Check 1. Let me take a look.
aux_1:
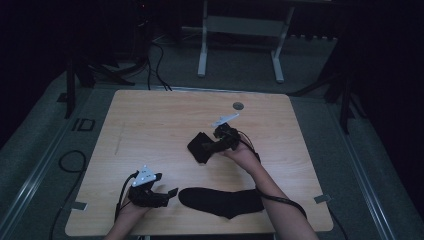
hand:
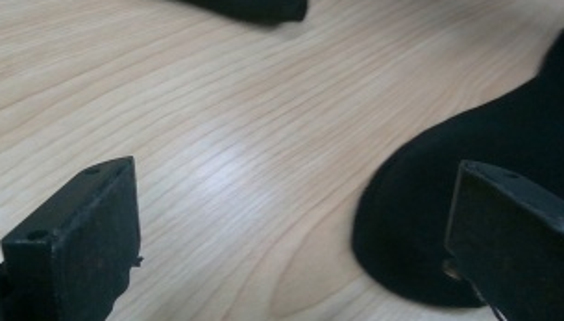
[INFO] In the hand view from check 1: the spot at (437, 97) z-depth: 8 inches.
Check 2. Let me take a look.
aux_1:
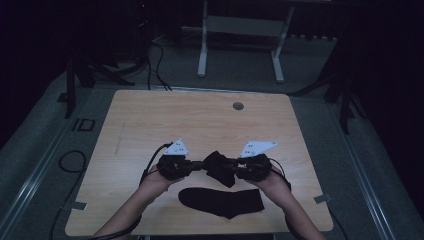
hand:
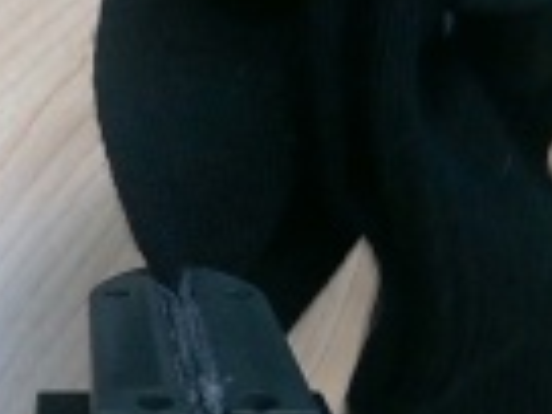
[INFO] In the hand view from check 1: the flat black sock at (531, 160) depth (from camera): 8 inches.
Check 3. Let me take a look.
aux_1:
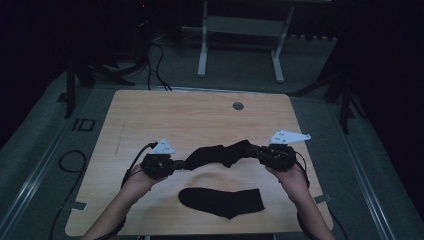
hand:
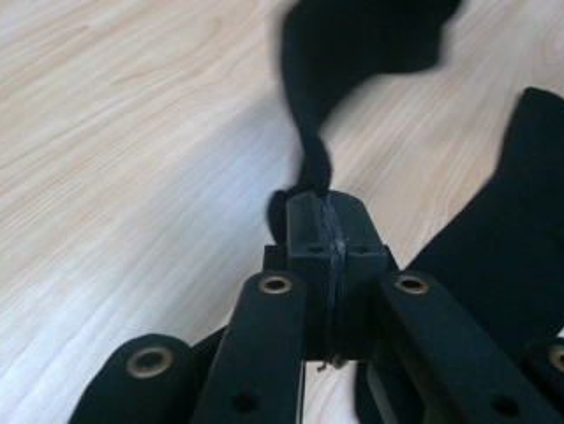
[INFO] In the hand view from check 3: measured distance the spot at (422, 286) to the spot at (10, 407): 7 inches.
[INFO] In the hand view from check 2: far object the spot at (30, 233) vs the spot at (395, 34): The spot at (30, 233).
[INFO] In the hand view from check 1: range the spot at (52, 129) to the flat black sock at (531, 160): 8 inches.
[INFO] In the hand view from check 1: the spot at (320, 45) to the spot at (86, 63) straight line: 5 inches.
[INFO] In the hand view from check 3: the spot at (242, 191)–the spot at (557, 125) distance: 9 inches.
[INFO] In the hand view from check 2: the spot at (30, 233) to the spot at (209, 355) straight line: 7 inches.
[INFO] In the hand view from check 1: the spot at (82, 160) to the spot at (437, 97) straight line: 7 inches.
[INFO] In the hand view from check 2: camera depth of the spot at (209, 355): 4 inches.
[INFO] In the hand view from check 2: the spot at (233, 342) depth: 4 inches.
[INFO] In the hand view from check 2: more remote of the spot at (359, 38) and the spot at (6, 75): The spot at (6, 75).
